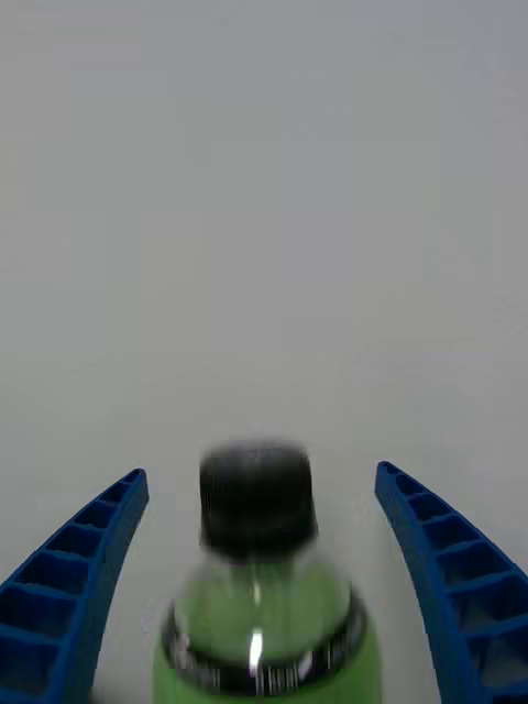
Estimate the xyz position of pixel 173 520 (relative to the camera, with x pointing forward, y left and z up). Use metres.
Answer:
(0.228, 0.047, -0.089)

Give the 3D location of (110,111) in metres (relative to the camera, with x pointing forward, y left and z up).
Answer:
(0.205, 0.073, 0.116)

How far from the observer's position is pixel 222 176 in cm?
19.6

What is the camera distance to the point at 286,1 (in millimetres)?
182

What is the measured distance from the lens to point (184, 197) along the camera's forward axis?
0.202 metres

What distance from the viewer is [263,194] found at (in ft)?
0.631

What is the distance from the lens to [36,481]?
237mm

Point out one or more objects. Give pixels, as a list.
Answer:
- bottle (265, 645)
- black cap (255, 512)

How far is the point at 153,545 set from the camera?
23.1cm

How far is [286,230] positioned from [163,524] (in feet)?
0.536

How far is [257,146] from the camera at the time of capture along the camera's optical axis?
7.56 inches

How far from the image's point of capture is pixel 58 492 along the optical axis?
235mm
